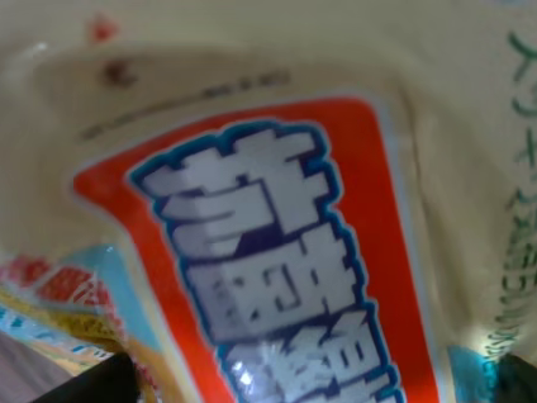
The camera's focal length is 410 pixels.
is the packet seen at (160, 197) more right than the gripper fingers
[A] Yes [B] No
[B]
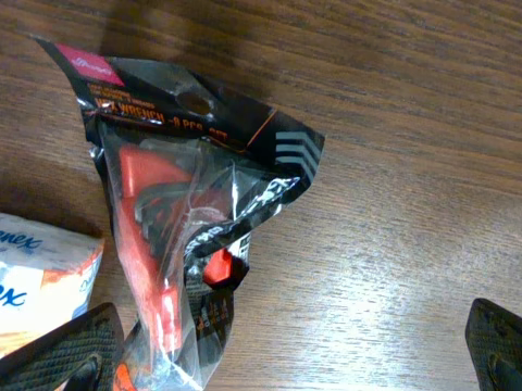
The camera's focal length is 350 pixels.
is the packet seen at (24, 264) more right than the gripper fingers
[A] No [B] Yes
[A]
